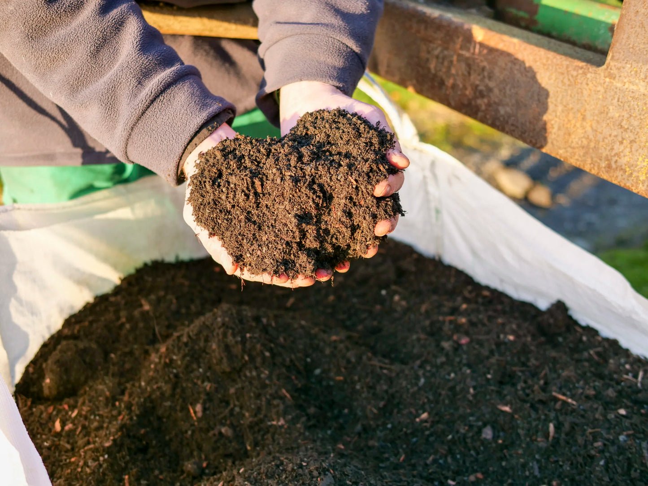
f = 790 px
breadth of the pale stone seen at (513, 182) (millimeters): 46
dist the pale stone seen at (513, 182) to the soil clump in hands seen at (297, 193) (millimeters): 771
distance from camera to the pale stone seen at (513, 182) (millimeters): 1314
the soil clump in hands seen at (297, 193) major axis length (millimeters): 167
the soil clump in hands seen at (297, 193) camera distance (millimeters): 623
